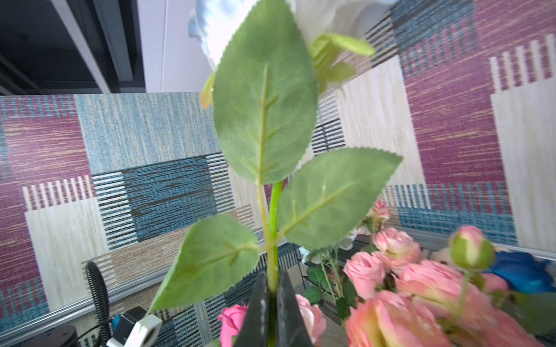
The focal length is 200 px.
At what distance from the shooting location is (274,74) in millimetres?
69

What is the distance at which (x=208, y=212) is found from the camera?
72.4 centimetres

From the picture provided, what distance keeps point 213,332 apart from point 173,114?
731mm

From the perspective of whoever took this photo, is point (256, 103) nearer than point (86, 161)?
Yes

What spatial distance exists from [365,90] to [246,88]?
1.919 feet

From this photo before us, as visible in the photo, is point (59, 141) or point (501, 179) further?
point (59, 141)

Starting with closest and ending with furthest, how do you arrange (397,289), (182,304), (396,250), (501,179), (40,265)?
(182,304) < (397,289) < (396,250) < (501,179) < (40,265)

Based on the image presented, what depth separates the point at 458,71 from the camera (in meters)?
0.404

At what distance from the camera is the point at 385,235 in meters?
0.324

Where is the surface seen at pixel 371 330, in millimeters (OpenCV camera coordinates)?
(72, 114, 159)

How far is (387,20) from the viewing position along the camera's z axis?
1.561 ft

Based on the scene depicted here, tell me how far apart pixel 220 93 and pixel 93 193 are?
0.704 meters

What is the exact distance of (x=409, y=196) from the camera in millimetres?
542

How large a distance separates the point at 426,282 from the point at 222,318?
24.8cm

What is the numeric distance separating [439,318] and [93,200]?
0.766 m

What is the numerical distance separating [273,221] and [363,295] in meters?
0.283

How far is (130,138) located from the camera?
0.606 m

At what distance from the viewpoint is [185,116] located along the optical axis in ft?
2.281

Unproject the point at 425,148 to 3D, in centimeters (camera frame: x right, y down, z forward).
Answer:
(34.8, -5.6, 48.4)

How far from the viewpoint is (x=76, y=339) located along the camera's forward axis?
0.270 metres

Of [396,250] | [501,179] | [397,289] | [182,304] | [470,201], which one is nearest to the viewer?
[182,304]

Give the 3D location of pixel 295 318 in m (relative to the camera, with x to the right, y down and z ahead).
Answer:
(0.006, 0.045, 0.067)
